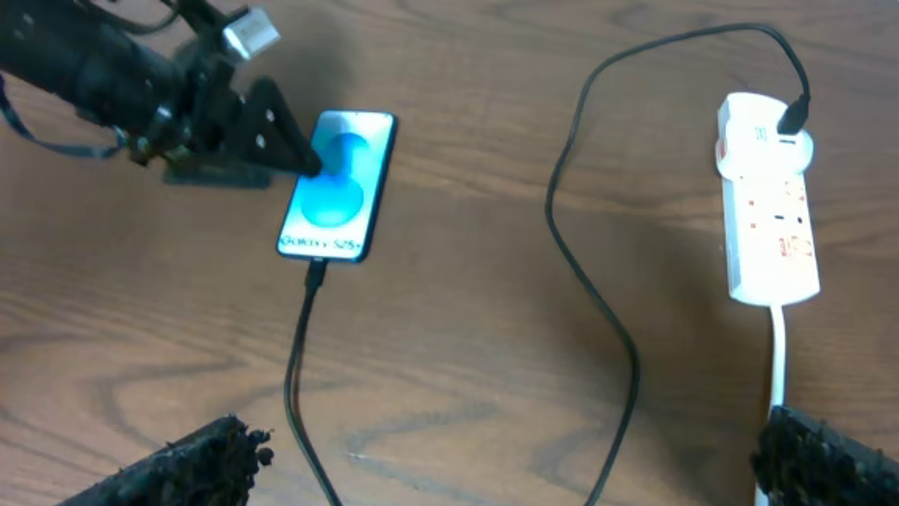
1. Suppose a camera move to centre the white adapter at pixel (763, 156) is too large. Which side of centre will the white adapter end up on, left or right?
left
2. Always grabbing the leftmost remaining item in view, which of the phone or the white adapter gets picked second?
the white adapter
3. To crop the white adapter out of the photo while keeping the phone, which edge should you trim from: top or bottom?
top
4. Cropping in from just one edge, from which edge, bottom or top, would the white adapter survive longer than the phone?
bottom
